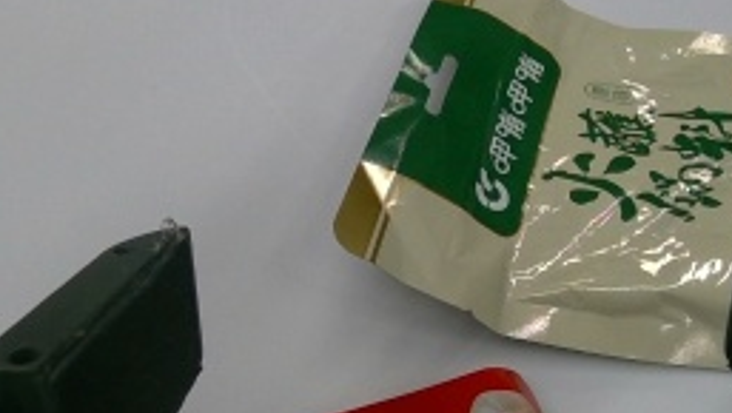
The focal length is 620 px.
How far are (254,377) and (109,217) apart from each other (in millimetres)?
76

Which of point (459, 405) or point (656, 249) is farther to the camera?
point (656, 249)

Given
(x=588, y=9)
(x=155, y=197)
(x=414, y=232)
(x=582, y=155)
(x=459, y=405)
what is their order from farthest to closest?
1. (x=588, y=9)
2. (x=155, y=197)
3. (x=582, y=155)
4. (x=414, y=232)
5. (x=459, y=405)

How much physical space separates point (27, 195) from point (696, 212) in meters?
0.208

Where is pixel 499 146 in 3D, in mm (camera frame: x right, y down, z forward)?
(40, -18, 183)

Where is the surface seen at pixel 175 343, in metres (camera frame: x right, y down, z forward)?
(-0.027, 0.019, 0.089)

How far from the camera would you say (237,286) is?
18.2cm

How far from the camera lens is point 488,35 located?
0.197 metres

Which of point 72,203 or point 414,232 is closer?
point 414,232

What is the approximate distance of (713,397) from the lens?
5.73 inches

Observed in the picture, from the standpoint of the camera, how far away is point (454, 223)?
163 mm

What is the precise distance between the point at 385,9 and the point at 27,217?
5.78 inches

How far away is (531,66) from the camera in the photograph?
0.658ft

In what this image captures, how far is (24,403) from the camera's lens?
0.204 ft

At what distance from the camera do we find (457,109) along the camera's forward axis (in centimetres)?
18.1

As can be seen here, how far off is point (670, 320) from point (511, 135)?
0.230 ft

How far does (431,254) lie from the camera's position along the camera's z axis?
156mm

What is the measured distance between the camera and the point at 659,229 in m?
0.162

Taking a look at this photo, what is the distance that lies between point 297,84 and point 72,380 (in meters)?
0.171

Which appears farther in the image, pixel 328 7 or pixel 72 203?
pixel 328 7

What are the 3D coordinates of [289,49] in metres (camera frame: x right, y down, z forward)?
(-0.028, -0.059, 0.235)

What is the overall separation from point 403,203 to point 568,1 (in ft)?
0.405

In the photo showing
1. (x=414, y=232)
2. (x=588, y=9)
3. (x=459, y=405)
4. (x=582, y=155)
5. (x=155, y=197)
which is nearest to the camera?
(x=459, y=405)
